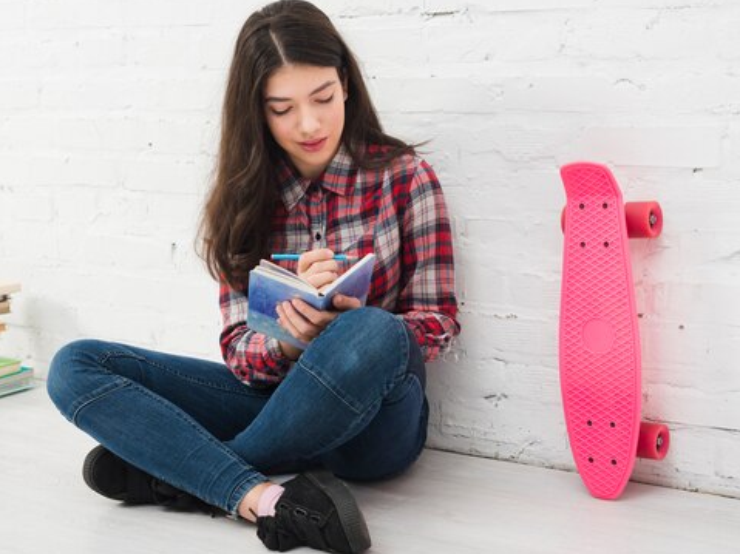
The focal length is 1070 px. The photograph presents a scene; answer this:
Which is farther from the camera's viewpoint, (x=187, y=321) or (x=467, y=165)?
(x=187, y=321)

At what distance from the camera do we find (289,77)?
1.97 meters

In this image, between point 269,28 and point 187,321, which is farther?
point 187,321

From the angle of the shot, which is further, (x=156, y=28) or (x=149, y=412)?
(x=156, y=28)

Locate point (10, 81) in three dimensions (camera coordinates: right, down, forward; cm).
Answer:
(-95, -52, 279)

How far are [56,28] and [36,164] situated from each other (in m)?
0.36

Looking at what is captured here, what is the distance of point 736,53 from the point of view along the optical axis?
6.21ft

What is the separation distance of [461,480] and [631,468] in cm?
34

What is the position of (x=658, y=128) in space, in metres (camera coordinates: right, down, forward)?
(0.53, -0.27, 1.98)

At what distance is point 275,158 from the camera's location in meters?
2.13

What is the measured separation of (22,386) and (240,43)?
1270 millimetres

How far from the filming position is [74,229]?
2.76m

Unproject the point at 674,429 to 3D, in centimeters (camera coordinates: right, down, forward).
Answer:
(58, 29, 205)

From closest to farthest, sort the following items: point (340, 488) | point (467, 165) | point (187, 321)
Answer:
point (340, 488) → point (467, 165) → point (187, 321)

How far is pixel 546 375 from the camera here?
217 centimetres

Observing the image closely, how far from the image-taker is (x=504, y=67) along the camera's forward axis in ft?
6.93

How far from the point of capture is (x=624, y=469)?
6.43ft

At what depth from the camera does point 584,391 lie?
198 cm

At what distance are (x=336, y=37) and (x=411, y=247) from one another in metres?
0.43

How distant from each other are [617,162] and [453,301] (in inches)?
16.1

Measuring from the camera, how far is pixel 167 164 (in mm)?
2585

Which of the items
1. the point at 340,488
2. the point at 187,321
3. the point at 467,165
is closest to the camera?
the point at 340,488

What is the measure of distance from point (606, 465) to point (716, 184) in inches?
21.6
